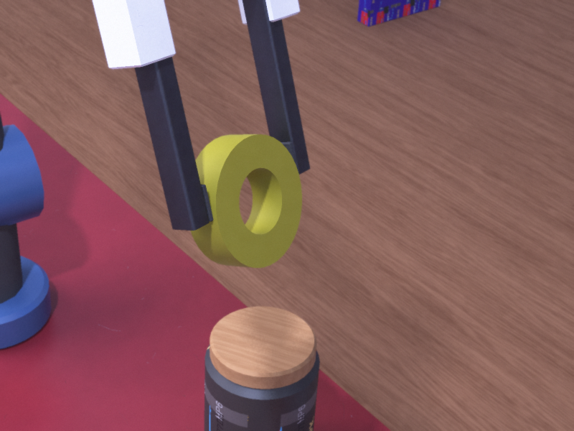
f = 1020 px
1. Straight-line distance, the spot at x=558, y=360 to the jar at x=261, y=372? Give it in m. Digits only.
1.316
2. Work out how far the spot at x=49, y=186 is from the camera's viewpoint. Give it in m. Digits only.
1.133
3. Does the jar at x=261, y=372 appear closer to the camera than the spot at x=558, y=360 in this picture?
Yes
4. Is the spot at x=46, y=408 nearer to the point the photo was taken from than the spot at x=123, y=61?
No
